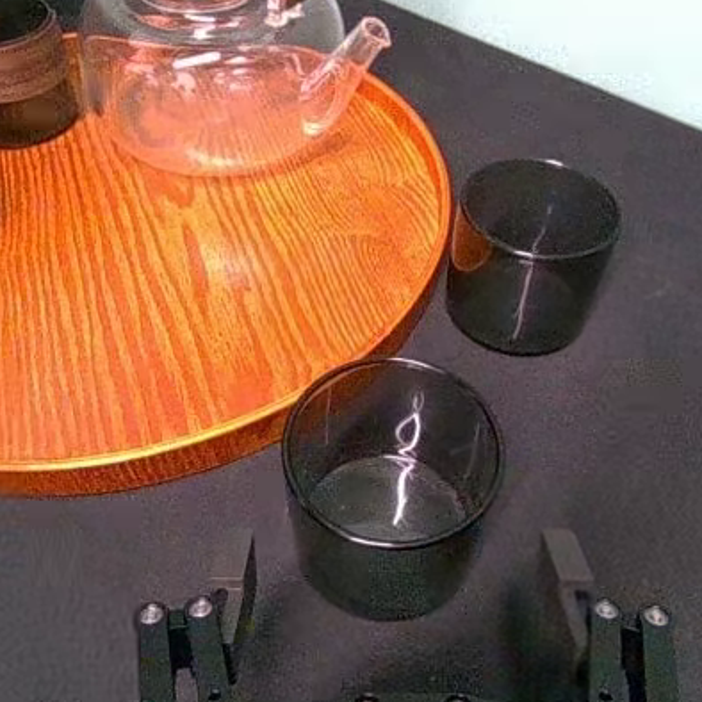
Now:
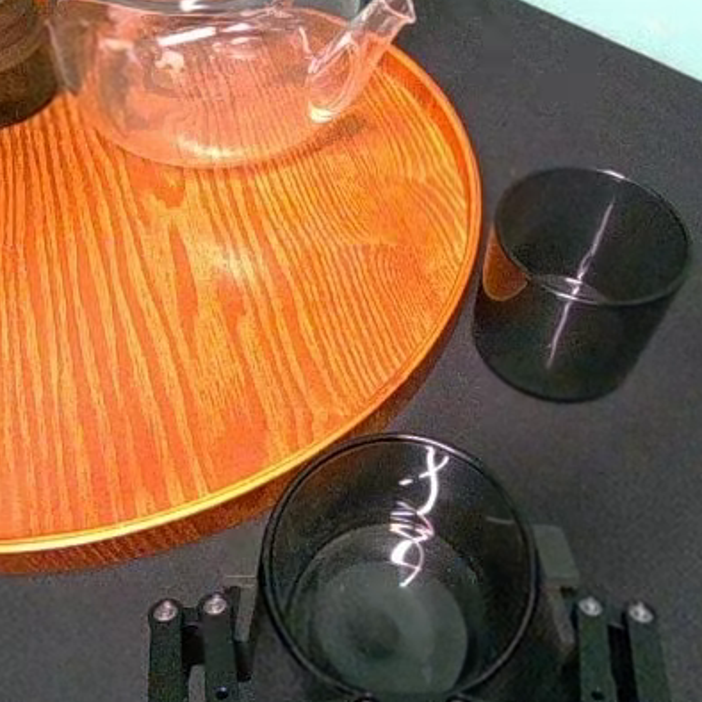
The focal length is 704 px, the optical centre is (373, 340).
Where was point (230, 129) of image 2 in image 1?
[233, 142]
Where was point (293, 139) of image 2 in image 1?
[287, 151]
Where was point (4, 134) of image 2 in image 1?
[33, 151]
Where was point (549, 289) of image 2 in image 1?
[508, 250]
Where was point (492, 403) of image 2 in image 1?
[462, 357]
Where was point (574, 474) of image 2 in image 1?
[533, 410]
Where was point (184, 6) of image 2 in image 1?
[196, 34]
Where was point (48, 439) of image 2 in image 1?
[84, 389]
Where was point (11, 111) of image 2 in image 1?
[39, 132]
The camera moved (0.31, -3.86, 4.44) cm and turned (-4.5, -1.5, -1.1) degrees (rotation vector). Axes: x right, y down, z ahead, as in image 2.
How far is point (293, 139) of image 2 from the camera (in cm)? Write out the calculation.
In image 1: (287, 151)
Lens distortion: small
Without the rotation = (287, 151) rotated by (4.5, 1.5, 1.1) degrees = (308, 89)
Parallax in y = 89 - 139 = -50 px
Pixels from centre = 89 - 340 = -251 px
Depth = (focal length * move down - pixels from centre * move ahead) / parallax = (704 * (-3.86) - (-251) * 4.44) / (-50) = (-2717.44 - (-1114.44)) / (-50) = -1603 / (-50) = 32.1 cm
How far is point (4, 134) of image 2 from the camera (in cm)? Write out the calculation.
In image 1: (33, 151)
Lens distortion: small
Without the rotation = (33, 151) rotated by (4.5, 1.5, 1.1) degrees = (52, 87)
Parallax in x = 52 - 4 = 48 px
Pixels from centre = 52 - 373 = -321 px
Depth = (focal length * move right - pixels from centre * move ahead) / parallax = (704 * 0.31 - (-321) * 4.44) / 48 = (218.24 - (-1425.24)) / 48 = 1643.48 / 48 = 34.2 cm
